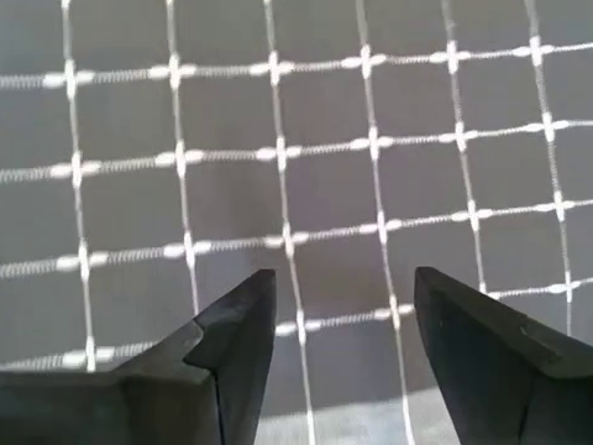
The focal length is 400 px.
Prompt: Roughly how far is point 295,115 from point 513,202 in the actual scene? Measure in centimetres. Reply in plain English.
Response: Point 295,115 and point 513,202 sit about 9.0 centimeters from each other.

Prompt: Please compute the straight-line distance between point 41,160 and point 570,146. Measure in centimetres. Reply in plain English.
Response: Point 41,160 and point 570,146 are 19.7 centimeters apart.

Prompt: How much distance separates the camera from point 330,223? Measure in centimetres. Reply in plain English.
Response: The photo places point 330,223 at a depth of 14.5 centimeters.

Prompt: what is distance of point 54,158 to the camera
Measure in centimetres. Reply in plain English.
Response: From the viewpoint of this photo, point 54,158 is 13.5 centimeters away.

